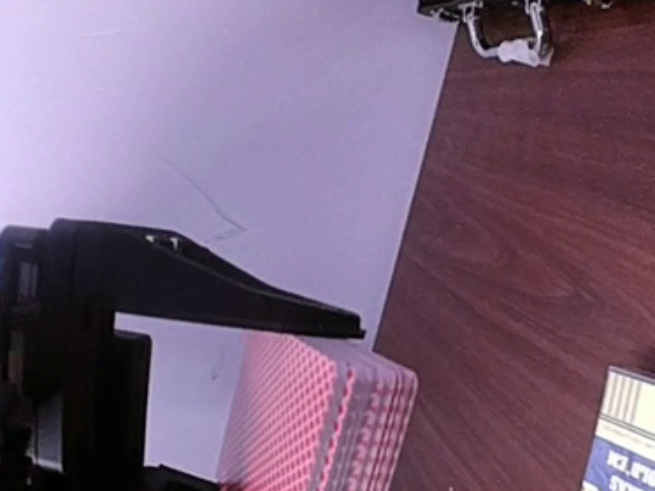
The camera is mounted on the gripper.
estimated 3D distance, the spot at (506, 404) to the spot at (318, 276): 0.294 m
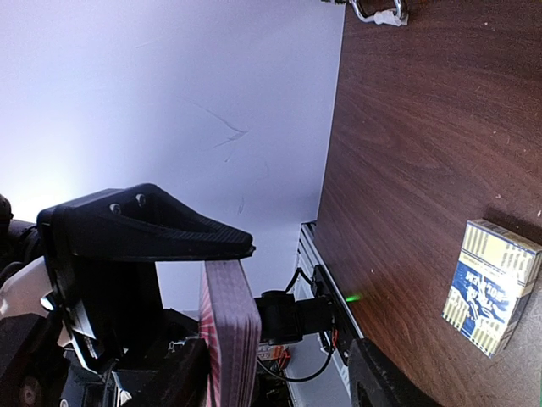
estimated 3D distance, the spot at (351, 131) to the spot at (511, 101): 0.261 m
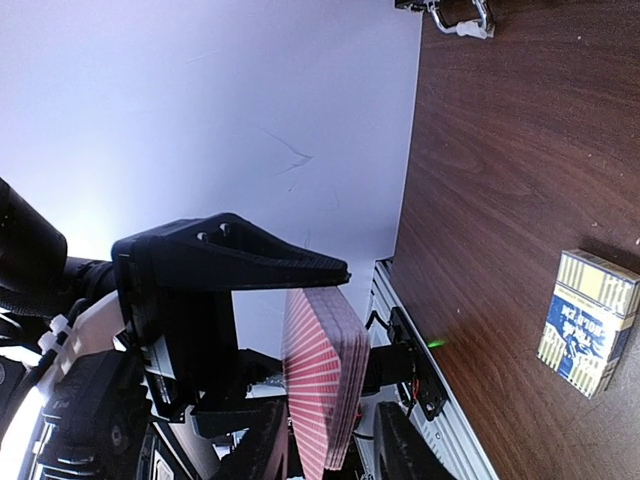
estimated 3D distance, the spot at (135, 146) to the spot at (202, 316): 0.424 m
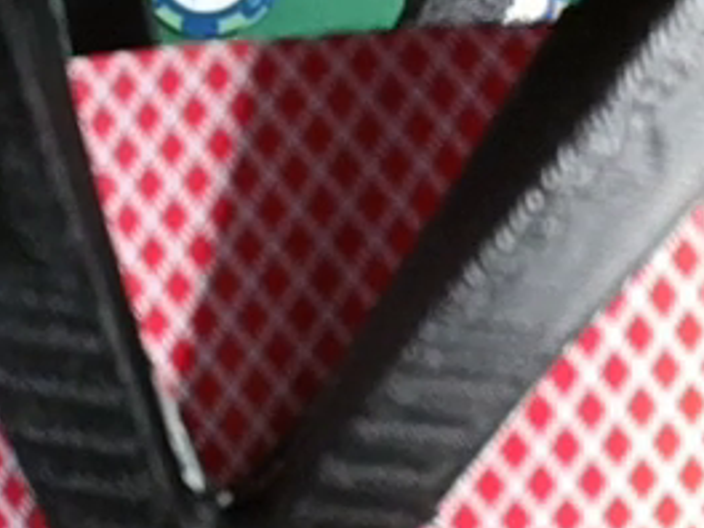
estimated 3D distance, the spot at (217, 270) to the spot at (177, 393): 0.010 m
